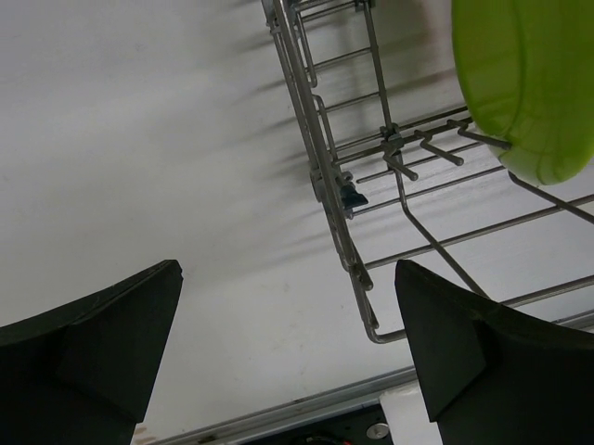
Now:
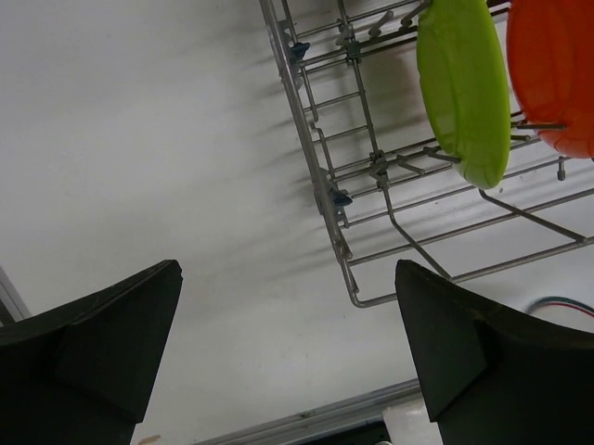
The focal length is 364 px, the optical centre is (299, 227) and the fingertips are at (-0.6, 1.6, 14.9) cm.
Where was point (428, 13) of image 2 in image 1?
out of view
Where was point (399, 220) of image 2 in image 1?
[414, 210]
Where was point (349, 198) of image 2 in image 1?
[362, 196]
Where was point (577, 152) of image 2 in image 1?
out of view
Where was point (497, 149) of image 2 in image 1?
[577, 135]
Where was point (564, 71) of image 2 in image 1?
out of view
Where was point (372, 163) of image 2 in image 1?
[384, 141]
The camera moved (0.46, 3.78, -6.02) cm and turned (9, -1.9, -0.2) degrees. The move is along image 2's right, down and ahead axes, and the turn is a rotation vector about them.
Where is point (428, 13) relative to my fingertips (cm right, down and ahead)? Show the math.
Same point in image 1: out of view, so can't triangulate
Estimated depth ≈ 21.9 cm
Right of the camera ≈ 7.8 cm
Down from the camera ≈ -13.1 cm
Offset = (right, down, depth) - fingertips = (7.8, -13.1, 21.9) - (-0.6, 1.6, 14.9) = (8.4, -14.7, 7.0) cm
Between the fingers? no
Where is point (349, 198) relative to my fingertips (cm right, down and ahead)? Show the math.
Same point in image 1: (362, 196)
Lens distortion: small
With the camera's turn undone = (362, 196) rotated by (-9, 1.9, 0.2) degrees = (374, 254)
Disparity in y = 254 - 198 = 56 px
Pixels from centre = 254 - 227 = 27 px
Depth = (focal length × move down - pixels from centre × move ahead) / disparity = (364 × 3.78 - 27 × (-6.02)) / 56 = (1375.92 - (-162.54)) / 56 = 1538.46 / 56 = 27.5 cm
Right of the camera = (x - centre x) × depth / focal length = (349 - 299) × 27.5 / 364 = 3.8 cm
Down from the camera = (y - centre y) × depth / focal length = (198 - 227) × 27.5 / 364 = -2.2 cm
Offset = (right, down, depth) - fingertips = (3.8, -2.2, 27.5) - (-0.6, 1.6, 14.9) = (4.4, -3.8, 12.6) cm
Between the fingers? no
